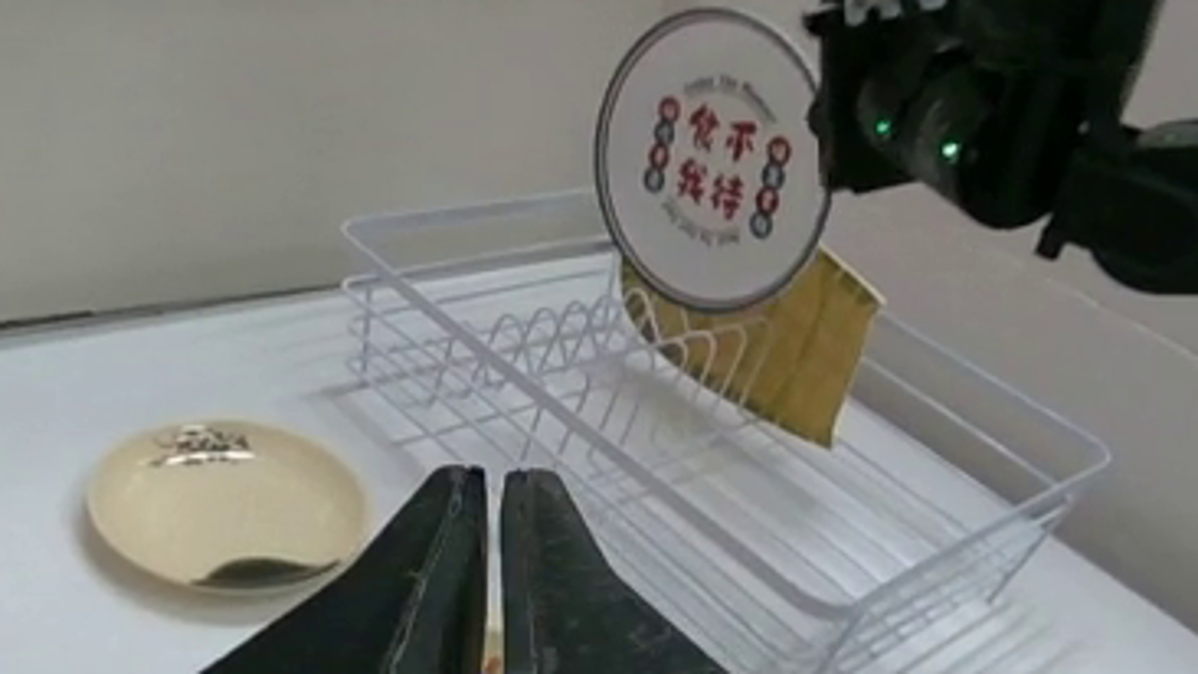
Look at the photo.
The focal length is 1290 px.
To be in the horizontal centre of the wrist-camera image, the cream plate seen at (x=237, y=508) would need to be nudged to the right.
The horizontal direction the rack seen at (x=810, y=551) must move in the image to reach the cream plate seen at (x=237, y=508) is left.
